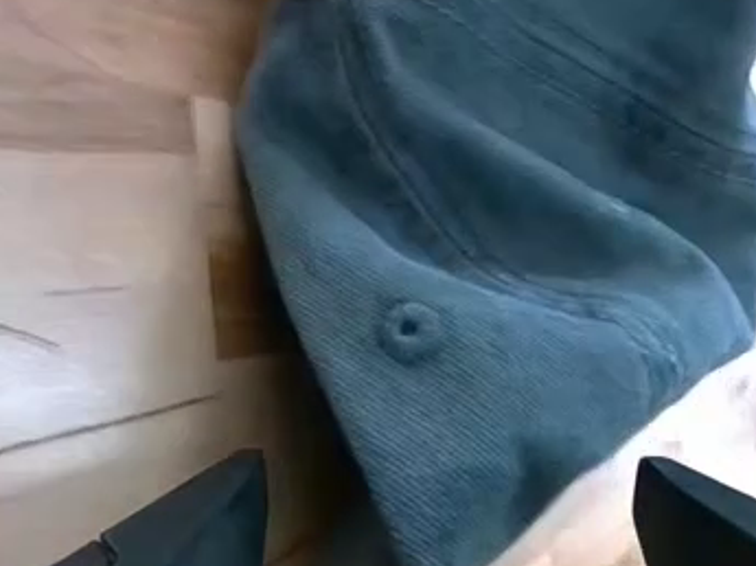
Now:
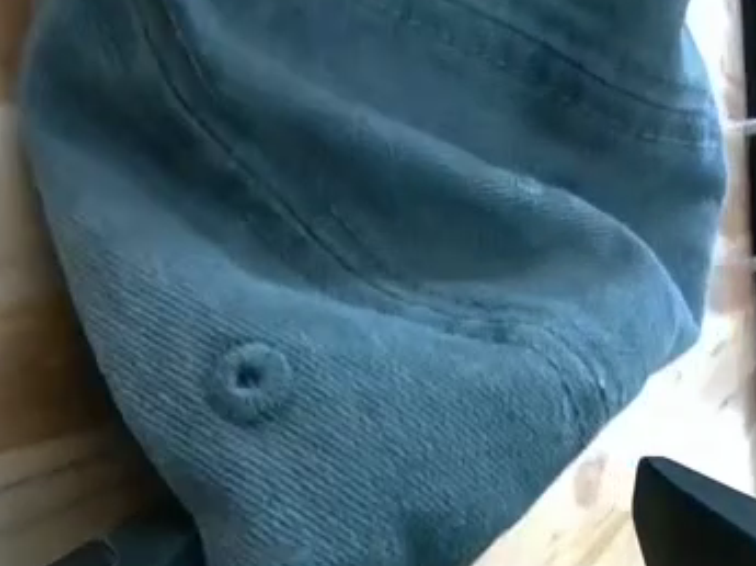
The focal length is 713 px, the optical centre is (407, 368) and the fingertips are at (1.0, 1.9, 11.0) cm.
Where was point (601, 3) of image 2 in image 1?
[681, 62]
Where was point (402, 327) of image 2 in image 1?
[517, 303]
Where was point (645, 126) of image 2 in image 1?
[714, 165]
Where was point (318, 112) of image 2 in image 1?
[464, 134]
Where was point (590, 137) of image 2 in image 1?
[668, 171]
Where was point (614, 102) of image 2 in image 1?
[689, 144]
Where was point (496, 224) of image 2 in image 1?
[588, 234]
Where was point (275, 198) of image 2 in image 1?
[418, 199]
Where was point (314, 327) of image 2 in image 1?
[455, 296]
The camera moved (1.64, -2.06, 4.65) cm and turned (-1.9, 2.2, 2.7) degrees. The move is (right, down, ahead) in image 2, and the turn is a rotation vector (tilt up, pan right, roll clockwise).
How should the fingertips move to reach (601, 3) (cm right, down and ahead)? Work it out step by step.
Same point in image 1: (681, 62)
Lens distortion: too large to triangulate
Depth by eye ≈ 13.4 cm
Right of the camera = (x - centre x) * depth / focal length = (601 - 407) * 13.4 / 713 = 3.6 cm
Down from the camera = (y - centre y) * depth / focal length = (3 - 368) * 13.4 / 713 = -6.9 cm
Offset = (right, down, depth) - fingertips = (3.6, -6.9, 13.4) - (1.0, 1.9, 11.0) = (2.6, -8.8, 2.4) cm
Is that point where the fingertips would close? no
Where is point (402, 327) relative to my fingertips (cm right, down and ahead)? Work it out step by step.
Same point in image 1: (517, 303)
Lens distortion: small
Corrected for the turn = (517, 303) rotated by (1.9, -2.2, -2.7) degrees = (486, 275)
Disparity in x = 486 - 402 = 84 px
Pixels from centre = 486 - 407 = 79 px
Depth = (focal length * move right - pixels from centre * move ahead) / disparity = (713 * 1.64 - 79 * 4.65) / 84 = (1169.32 - 367.35) / 84 = 801.97 / 84 = 9.5 cm
Right of the camera = (x - centre x) * depth / focal length = (402 - 407) * 9.5 / 713 = -0.1 cm
Down from the camera = (y - centre y) * depth / focal length = (327 - 368) * 9.5 / 713 = -0.5 cm
Offset = (right, down, depth) - fingertips = (-0.1, -0.5, 9.5) - (1.0, 1.9, 11.0) = (-1.1, -2.4, -1.5) cm
Is that point where the fingertips would close? no
